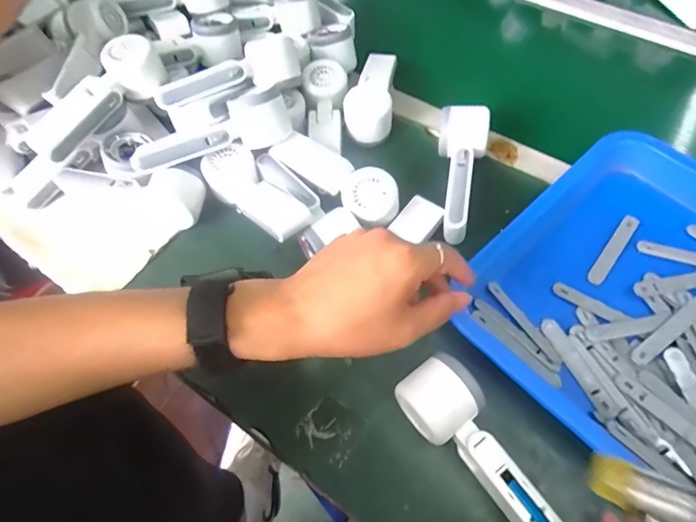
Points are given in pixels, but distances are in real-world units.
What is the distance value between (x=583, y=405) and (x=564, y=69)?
2.468 ft

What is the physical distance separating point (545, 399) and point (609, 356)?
7.5 cm

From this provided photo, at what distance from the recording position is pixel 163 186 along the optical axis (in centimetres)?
47.2

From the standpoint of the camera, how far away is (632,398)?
0.36 metres

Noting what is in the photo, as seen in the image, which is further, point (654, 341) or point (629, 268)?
point (629, 268)

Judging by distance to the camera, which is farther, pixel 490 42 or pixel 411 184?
pixel 490 42

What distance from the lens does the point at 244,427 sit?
0.38 meters

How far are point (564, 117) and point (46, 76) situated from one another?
932 millimetres

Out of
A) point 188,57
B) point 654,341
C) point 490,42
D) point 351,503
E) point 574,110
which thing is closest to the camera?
point 351,503

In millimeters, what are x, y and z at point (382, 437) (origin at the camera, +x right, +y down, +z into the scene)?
(30, 154, 365)

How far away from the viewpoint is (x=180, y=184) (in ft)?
1.55

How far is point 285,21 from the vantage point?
603mm

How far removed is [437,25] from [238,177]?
487 mm

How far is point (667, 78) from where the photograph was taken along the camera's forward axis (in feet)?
2.75

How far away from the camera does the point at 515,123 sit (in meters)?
0.90

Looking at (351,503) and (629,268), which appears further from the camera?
(629,268)

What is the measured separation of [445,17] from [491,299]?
0.56 metres

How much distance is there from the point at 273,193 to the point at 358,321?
0.26m

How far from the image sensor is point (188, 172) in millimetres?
466

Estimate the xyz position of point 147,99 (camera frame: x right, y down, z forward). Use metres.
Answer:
(-0.240, -0.193, 0.502)

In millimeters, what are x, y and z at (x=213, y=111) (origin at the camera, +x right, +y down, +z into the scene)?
(-144, -159, 448)

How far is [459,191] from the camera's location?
0.44m

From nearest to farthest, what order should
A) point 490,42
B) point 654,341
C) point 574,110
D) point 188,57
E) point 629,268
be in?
point 654,341
point 629,268
point 188,57
point 490,42
point 574,110
